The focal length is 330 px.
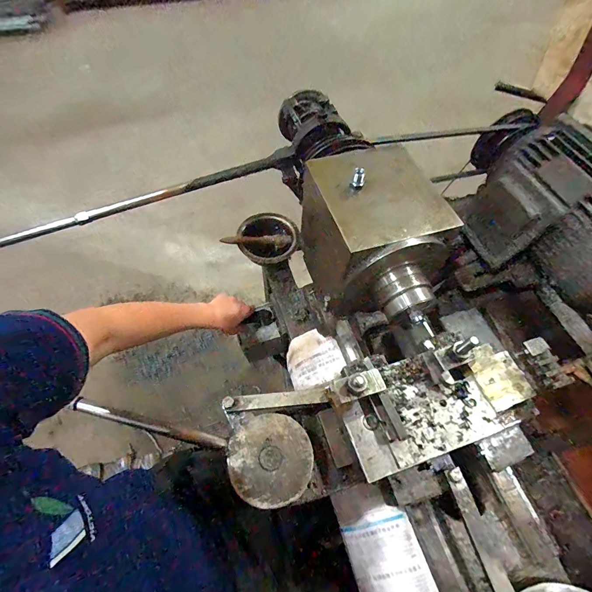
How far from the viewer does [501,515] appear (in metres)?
0.41

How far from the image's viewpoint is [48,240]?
1.856ft

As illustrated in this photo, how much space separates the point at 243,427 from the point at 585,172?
0.61m

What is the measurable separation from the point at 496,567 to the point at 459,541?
58mm

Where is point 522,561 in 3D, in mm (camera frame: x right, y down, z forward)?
(275, 321, 395)

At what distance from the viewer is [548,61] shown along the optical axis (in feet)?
2.18

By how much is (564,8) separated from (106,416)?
102.4 cm

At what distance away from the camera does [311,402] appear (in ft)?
1.34

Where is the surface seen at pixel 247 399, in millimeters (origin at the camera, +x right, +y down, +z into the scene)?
(-62, 131, 412)

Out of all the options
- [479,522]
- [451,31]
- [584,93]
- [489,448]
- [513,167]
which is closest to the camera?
[479,522]

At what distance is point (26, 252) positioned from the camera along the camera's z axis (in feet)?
1.87

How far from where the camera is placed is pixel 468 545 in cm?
40.0

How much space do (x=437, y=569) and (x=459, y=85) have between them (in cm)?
86.1

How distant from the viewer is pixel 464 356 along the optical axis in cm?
37.0

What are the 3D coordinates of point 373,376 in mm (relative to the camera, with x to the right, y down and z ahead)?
(86, 90, 364)

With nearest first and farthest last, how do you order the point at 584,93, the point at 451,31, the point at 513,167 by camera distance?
the point at 513,167
the point at 451,31
the point at 584,93

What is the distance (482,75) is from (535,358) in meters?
0.61

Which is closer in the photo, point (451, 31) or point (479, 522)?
point (479, 522)

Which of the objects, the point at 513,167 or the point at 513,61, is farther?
the point at 513,61

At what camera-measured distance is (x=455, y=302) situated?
0.66 metres

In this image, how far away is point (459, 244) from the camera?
61.0 centimetres

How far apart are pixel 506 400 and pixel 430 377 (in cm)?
12.8
